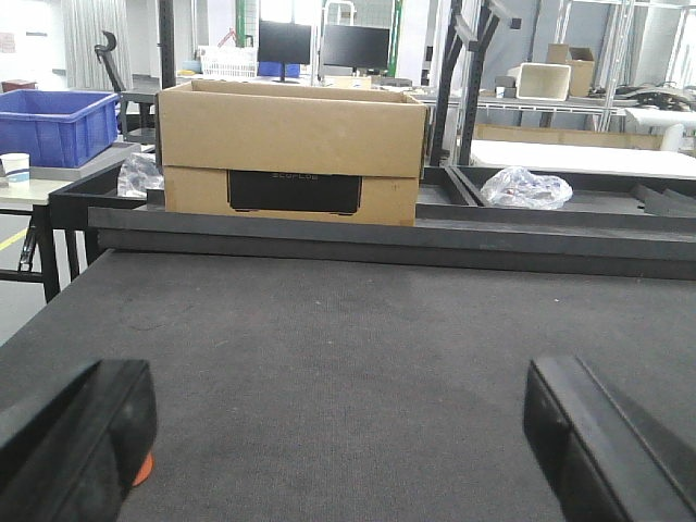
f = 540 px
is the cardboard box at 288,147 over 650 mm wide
No
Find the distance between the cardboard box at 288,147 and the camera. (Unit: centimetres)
95.9 cm
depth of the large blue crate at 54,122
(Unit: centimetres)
151.5 cm
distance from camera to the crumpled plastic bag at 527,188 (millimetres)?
1770 mm
